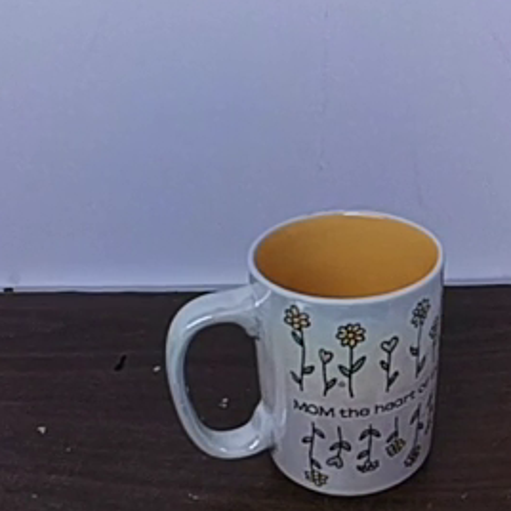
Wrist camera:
**Question:** Is the coral-print mug over 30 cm wide? Reply YES or NO.
**Answer:** NO

**Question:** To place the coral-print mug at the horizontal centre of the image, should we move it left or right?
**Answer:** left

